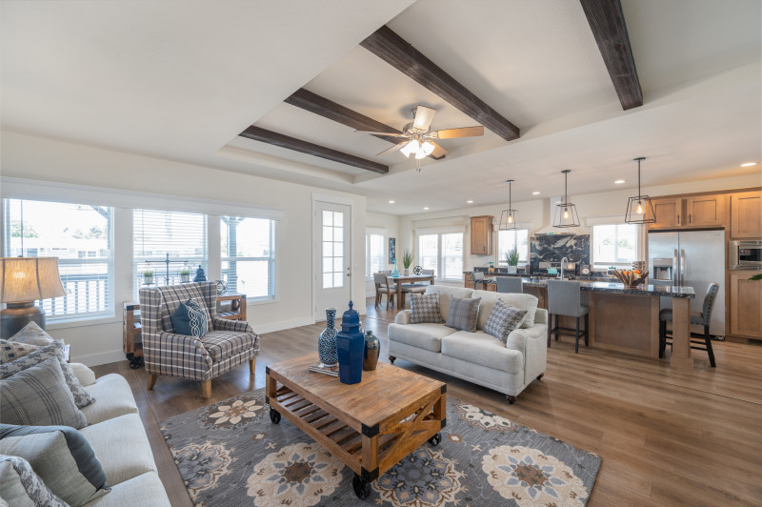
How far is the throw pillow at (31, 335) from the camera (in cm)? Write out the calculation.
Edges: (13, 335), (53, 341)
Physical size ≈ 23.1 cm
Apparent size = √((53 − 13)² + (341 − 335)²) = 40 px
Focal length ≈ 310 px
Distance from the camera = focal length × physical size ÷ apparent size = 310 × 23.1 ÷ 40 = 179.0 cm
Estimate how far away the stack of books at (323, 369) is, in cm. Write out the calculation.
Edges: (309, 367), (338, 371)
Physical size ≈ 21.7 cm
Apparent size = √((338 − 309)² + (371 − 367)²) = 29 px
Distance from the camera = focal length × physical size ÷ apparent size = 310 × 21.7 ÷ 29 = 232.0 cm
